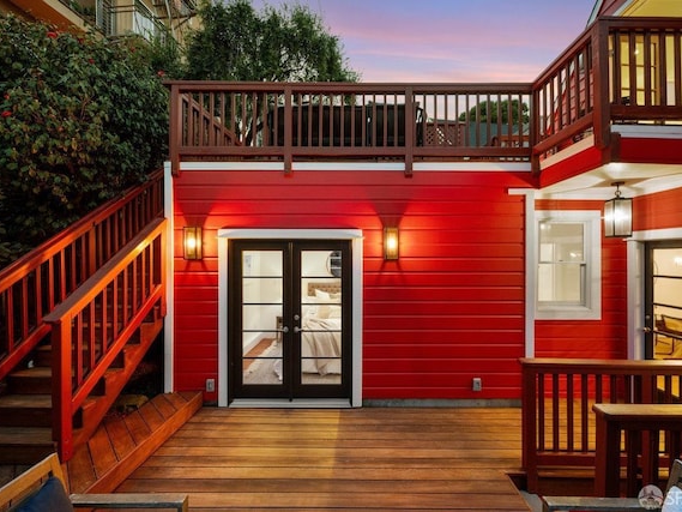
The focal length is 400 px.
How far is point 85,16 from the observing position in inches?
381

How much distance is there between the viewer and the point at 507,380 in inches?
170

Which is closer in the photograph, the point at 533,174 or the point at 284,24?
the point at 533,174

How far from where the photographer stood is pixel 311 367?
4478mm

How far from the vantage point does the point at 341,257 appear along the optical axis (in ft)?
14.5

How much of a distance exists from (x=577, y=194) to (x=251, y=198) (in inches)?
146

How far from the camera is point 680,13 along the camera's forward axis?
187 inches

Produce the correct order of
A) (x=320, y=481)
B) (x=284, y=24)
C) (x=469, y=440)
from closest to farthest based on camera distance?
(x=320, y=481)
(x=469, y=440)
(x=284, y=24)

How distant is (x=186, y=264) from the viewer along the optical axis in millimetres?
4433

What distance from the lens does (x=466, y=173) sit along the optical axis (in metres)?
4.34

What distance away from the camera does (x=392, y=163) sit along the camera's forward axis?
4363 mm

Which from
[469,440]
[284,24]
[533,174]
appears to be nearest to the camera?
[469,440]

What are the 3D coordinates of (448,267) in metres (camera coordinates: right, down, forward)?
(1.21, 0.13, 4.37)

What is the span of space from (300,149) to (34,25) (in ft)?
11.4

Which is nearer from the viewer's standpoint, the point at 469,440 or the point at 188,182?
the point at 469,440

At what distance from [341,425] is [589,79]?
3.69m

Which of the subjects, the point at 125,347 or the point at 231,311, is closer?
the point at 125,347

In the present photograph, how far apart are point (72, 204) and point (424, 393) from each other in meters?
4.43

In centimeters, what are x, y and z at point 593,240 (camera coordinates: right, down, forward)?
(297, -18, 452)

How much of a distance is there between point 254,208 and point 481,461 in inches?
129

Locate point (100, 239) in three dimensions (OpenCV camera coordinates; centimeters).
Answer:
(-238, -17, 402)

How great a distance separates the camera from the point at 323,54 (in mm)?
8779

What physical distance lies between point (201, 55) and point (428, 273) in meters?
7.07
